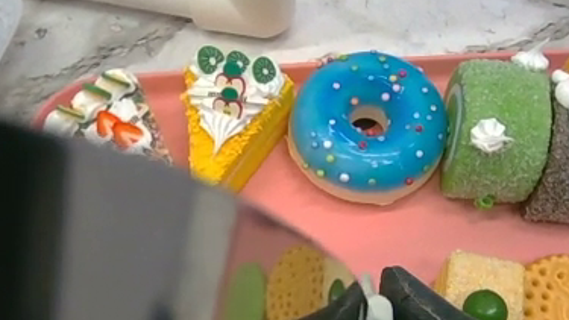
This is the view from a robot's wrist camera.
For an observer opposite the camera and looking at it, does the blue doughnut appear to the left of the green roll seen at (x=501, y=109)? No
Asked which side of the blue doughnut the green roll is on, which answer would be the truth, left or right? Right
